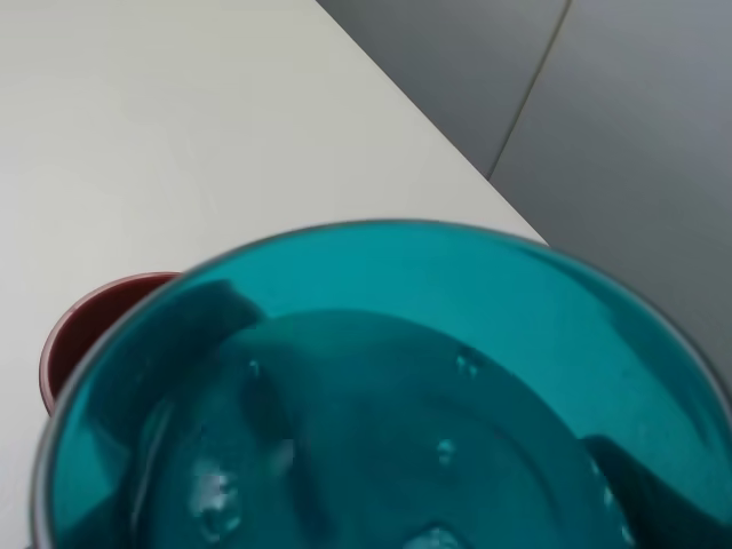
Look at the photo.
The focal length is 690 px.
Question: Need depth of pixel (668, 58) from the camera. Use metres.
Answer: ~0.49 metres

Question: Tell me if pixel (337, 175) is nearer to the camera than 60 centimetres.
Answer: yes

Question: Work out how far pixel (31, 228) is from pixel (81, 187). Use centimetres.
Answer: ~4 centimetres

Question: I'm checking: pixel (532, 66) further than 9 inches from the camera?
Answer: yes

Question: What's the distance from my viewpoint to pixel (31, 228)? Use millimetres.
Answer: ~392 millimetres

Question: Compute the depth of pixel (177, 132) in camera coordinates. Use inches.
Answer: ~18 inches

